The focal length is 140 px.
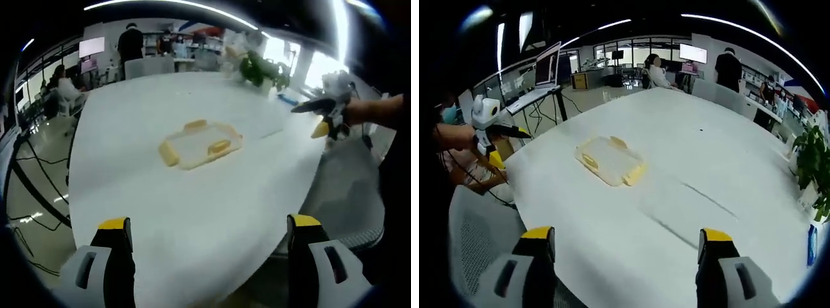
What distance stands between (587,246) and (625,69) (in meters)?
4.649

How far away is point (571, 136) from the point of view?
0.437 meters

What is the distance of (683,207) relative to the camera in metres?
0.234

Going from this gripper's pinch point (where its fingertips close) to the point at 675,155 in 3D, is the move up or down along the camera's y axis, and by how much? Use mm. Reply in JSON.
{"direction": "up", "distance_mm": 77}

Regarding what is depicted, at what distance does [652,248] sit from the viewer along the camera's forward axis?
0.183 m

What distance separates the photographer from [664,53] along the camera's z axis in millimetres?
3155

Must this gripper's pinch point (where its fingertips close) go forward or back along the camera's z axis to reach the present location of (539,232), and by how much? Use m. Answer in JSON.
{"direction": "back", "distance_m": 0.048}

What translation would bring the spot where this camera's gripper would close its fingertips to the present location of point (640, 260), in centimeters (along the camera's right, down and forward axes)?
(1.3, 9.5, 4.2)

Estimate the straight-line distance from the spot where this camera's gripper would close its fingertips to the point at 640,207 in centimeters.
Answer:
11.7

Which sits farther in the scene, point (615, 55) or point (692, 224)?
point (615, 55)

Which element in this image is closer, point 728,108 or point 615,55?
point 728,108

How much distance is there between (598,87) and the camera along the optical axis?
3.787 metres

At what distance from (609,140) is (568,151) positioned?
124 millimetres

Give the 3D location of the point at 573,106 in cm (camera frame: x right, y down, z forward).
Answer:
(-108.9, -121.5, 256.3)

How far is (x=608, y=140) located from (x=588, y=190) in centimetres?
16.9

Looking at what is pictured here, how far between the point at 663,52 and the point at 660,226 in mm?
4907

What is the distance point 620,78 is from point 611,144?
4.090 meters

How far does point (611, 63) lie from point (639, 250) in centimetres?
479.6

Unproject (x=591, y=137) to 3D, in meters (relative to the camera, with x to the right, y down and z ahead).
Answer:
(-0.109, -0.087, 0.424)

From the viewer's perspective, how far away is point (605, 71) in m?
3.637

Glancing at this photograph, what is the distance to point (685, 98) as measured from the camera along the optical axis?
2.533ft

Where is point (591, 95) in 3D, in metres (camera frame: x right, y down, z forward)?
(-0.867, -1.744, 3.095)

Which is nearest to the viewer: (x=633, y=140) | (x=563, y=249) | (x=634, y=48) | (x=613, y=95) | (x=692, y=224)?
(x=563, y=249)

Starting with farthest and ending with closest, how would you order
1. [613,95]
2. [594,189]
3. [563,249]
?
[613,95]
[594,189]
[563,249]

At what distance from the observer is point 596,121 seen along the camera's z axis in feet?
1.656

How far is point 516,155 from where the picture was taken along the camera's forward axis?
0.381 m

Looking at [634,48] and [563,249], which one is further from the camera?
[634,48]
